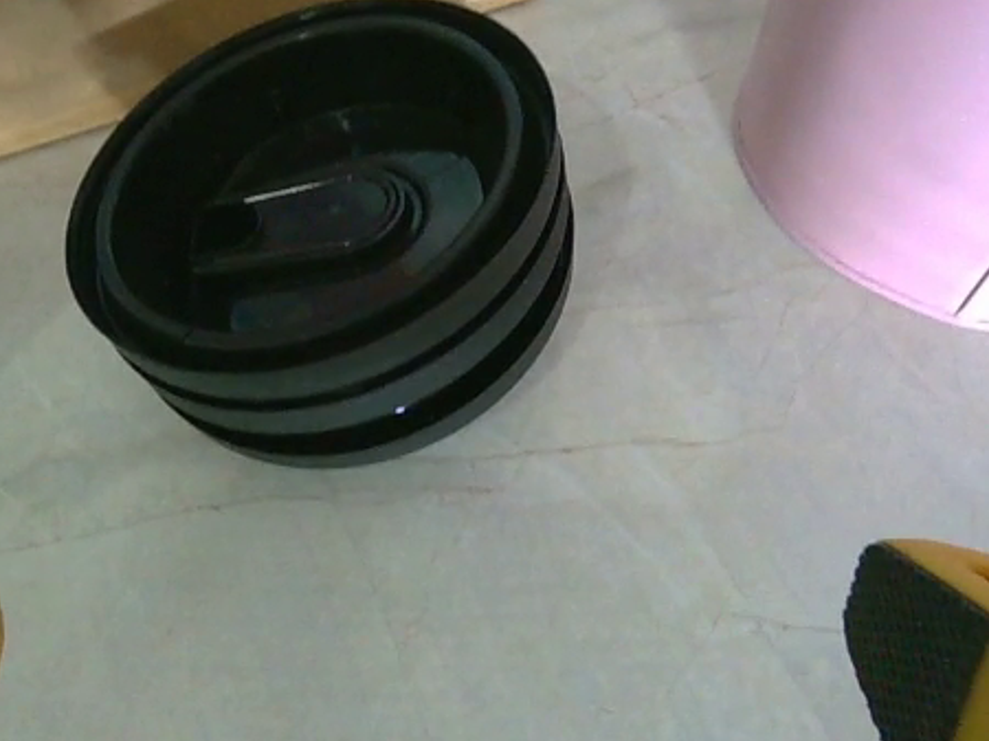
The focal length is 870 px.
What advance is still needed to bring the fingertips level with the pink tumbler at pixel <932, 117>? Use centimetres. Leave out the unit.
7.5
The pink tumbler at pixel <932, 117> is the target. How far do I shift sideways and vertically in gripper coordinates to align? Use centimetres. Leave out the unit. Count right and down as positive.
[8.7, -3.1]
